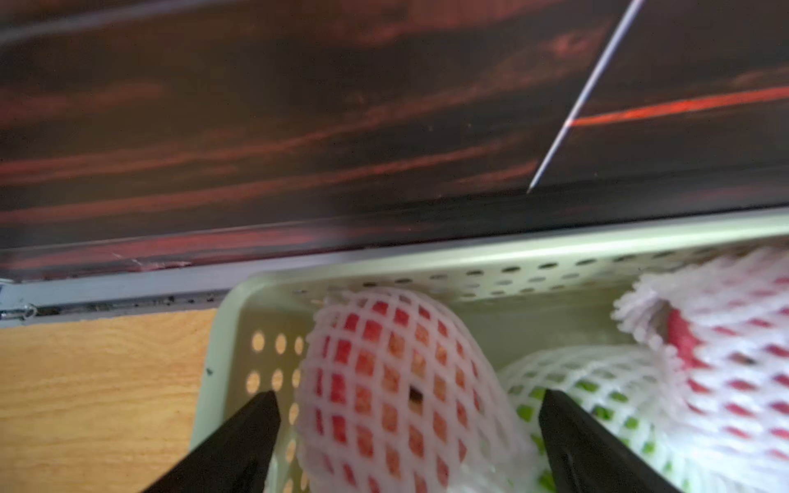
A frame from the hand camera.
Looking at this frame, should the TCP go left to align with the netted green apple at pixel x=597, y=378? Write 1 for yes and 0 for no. 0
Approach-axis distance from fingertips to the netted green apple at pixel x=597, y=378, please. 0.5 in along the approach axis.
